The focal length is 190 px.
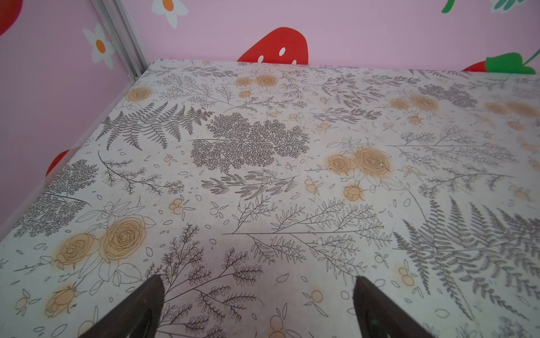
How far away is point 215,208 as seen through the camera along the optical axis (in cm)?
18.7

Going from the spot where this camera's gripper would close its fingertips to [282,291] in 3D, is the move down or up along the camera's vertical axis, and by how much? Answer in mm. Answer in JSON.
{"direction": "down", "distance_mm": 35}

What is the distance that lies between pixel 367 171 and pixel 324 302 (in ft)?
0.446

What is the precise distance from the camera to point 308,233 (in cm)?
17.5

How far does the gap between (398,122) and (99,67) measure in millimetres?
492

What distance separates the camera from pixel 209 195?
0.195m

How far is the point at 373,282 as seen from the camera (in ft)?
0.498

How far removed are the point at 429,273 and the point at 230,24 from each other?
397 millimetres

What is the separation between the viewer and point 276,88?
30.9 cm

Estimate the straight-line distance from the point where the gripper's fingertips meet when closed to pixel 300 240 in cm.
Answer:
8.3

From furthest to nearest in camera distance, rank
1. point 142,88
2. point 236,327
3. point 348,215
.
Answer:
1. point 142,88
2. point 348,215
3. point 236,327

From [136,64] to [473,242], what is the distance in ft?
1.752

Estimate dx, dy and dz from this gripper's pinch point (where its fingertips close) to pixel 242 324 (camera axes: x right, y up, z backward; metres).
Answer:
(-0.015, -0.050, -0.041)

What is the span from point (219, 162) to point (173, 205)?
6.4cm

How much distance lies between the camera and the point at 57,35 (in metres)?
0.272

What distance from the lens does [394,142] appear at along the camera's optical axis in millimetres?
236

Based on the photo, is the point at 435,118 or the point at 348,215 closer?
the point at 348,215

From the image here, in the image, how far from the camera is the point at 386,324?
6.7cm

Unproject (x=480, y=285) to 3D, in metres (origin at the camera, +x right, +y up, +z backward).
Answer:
(0.173, -0.082, -0.150)

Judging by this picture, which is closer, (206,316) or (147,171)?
(206,316)

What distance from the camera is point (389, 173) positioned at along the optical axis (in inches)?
8.32

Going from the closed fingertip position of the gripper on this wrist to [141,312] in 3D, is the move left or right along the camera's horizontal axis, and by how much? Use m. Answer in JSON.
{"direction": "left", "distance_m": 0.049}

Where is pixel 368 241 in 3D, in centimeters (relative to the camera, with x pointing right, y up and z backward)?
(9.5, -5.6, -17.0)

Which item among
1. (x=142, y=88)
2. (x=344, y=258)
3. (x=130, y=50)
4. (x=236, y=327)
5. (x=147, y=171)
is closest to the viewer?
(x=236, y=327)

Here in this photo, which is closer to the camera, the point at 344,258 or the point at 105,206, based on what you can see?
the point at 344,258

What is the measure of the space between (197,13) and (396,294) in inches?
16.59

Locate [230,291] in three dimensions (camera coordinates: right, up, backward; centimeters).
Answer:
(-2.5, -8.4, -14.7)
